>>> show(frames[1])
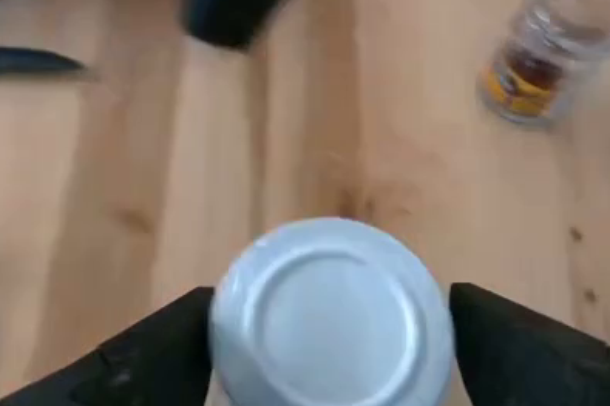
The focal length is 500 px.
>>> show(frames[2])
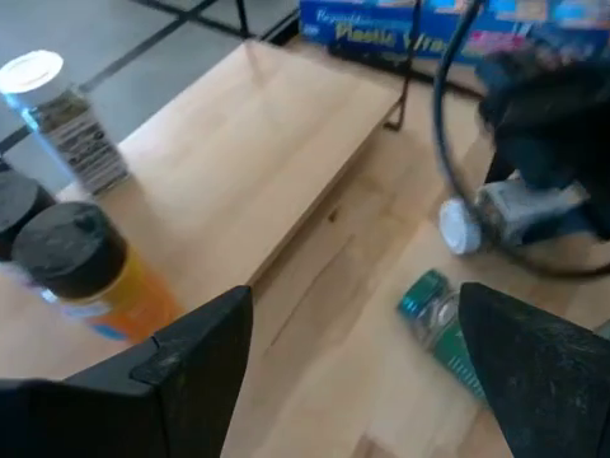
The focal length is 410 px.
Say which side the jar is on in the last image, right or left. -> left
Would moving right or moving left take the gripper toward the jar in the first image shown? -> right
